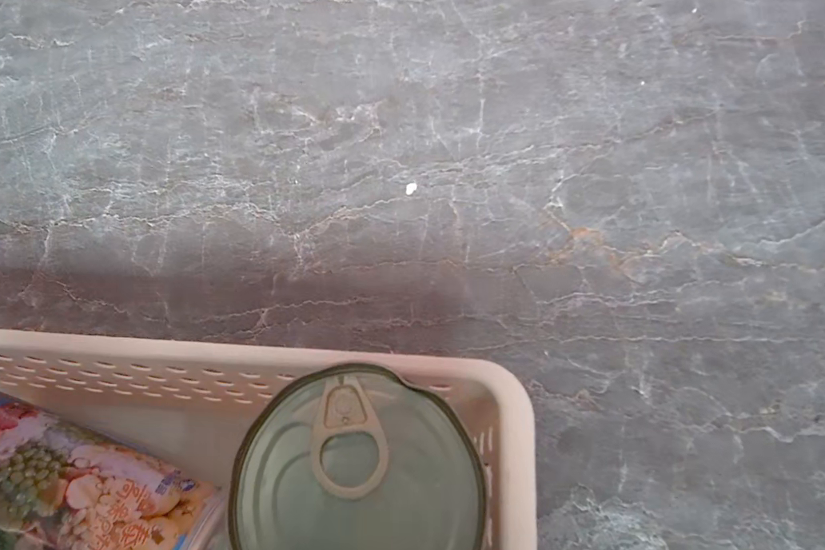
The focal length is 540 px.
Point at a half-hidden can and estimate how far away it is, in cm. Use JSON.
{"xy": [359, 472], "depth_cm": 15.5}
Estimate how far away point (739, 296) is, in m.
0.27
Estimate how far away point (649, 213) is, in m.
0.29
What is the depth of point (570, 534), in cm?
24.6
